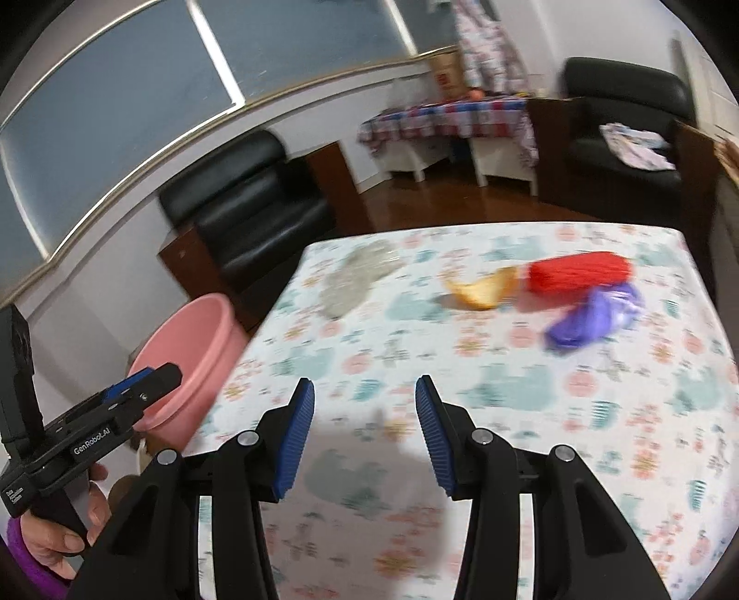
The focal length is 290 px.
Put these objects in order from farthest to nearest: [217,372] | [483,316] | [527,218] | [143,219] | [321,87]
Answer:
1. [321,87]
2. [143,219]
3. [527,218]
4. [217,372]
5. [483,316]

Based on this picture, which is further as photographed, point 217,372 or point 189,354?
point 189,354

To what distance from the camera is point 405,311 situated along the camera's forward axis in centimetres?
26.8

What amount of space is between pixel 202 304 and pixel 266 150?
4.554ft

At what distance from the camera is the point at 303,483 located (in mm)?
175

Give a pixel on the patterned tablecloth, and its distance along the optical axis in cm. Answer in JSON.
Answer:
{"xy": [508, 369], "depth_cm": 18.6}

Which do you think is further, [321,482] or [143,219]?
[143,219]

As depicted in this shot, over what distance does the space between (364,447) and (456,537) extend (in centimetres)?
9.1

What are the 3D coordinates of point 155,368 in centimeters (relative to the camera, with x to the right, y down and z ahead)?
(-34.3, 9.0, 36.0)

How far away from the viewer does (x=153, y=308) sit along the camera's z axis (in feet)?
4.914

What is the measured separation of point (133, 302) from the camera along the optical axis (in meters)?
1.387

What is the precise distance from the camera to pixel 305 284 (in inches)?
14.07

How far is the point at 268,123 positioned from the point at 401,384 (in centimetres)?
188.1

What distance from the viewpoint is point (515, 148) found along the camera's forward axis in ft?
3.722

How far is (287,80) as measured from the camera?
1.352m

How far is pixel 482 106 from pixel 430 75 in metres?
1.263

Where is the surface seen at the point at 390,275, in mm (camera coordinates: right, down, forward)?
(26, -41, 314)

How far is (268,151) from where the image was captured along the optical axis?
4.510 feet
